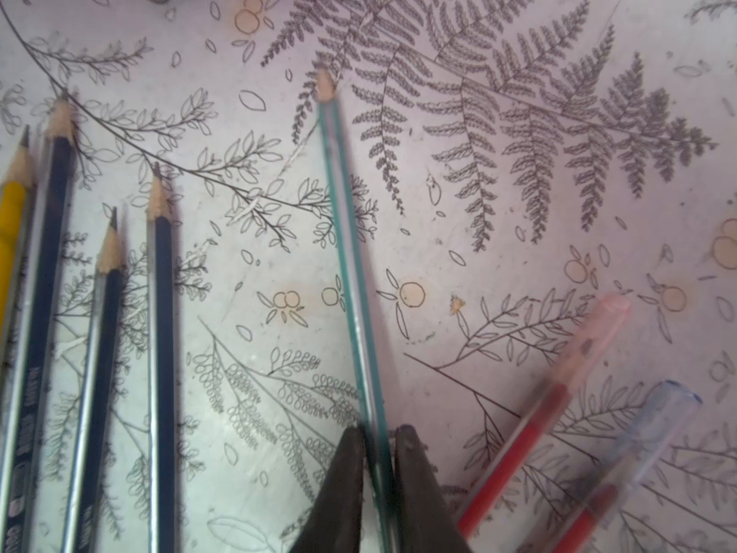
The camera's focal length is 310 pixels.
Operator: Along the viewing direction, how far away is the thin teal pencil at (346, 250)? Roughly is fine.
Robot: Roughly 104mm.
Operator: Give me the range from the camera to the blue cover at (673, 406). Roughly is fine.
Robot: Roughly 101mm.
Operator: What's the z-distance of the surface at (166, 477) from the camera? Roughly is fine.
Robot: Roughly 101mm.
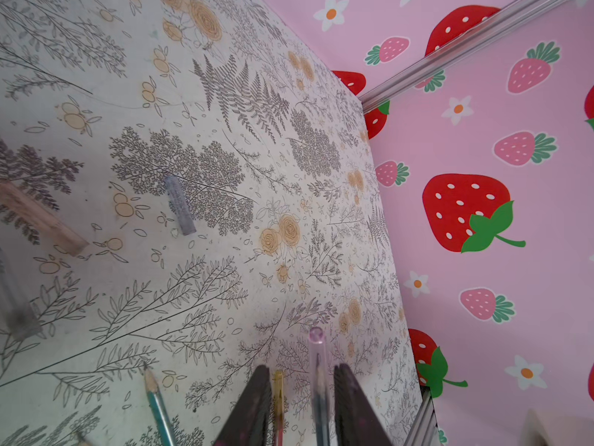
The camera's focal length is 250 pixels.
Operator: Along the viewing direction, how far away is the surface at (558, 323)? Roughly is fine.
Robot: Roughly 442mm.
Operator: Give me the range from the camera to the surface at (254, 348). Roughly is fine.
Robot: Roughly 229mm.
Operator: What's the z-distance of the surface at (485, 63) from the camera? Roughly is fine.
Robot: Roughly 535mm.
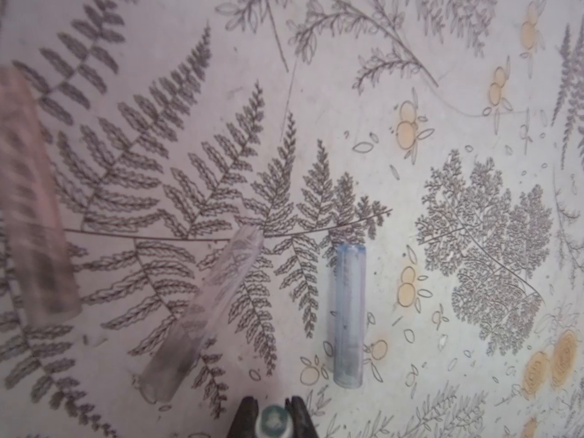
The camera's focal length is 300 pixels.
Operator: Along the viewing direction, how far away is the surface at (237, 120)? Roughly is fine.
Robot: Roughly 82mm.
Operator: Give me the range from the camera to the surface at (582, 251). Roughly is fine.
Robot: Roughly 208mm.
Operator: What's the z-distance of the pink cover at (23, 199) from the camera? Roughly is fine.
Robot: Roughly 59mm.
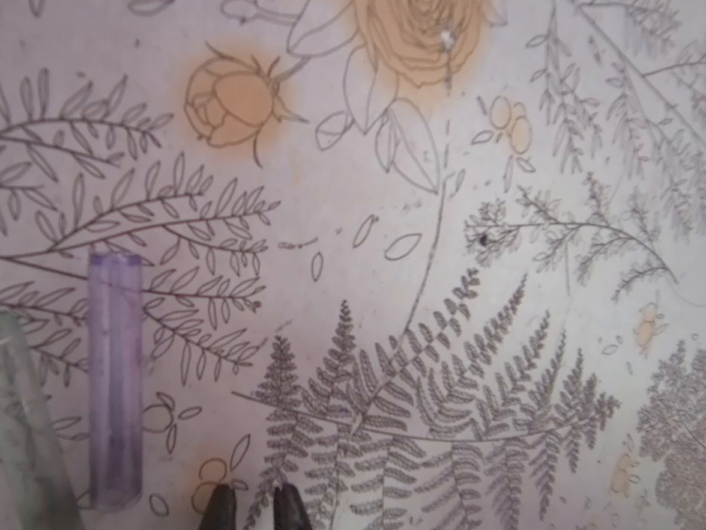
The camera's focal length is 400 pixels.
Operator: Along the viewing direction, how far away is the purple cover at (115, 384)? Roughly is fine.
Robot: Roughly 65mm.
Operator: Give me the range from the camera to the surface at (356, 373). Roughly is fine.
Robot: Roughly 105mm.
Operator: What's the z-distance of the surface at (125, 159) from the camera? Roughly is fine.
Robot: Roughly 67mm.
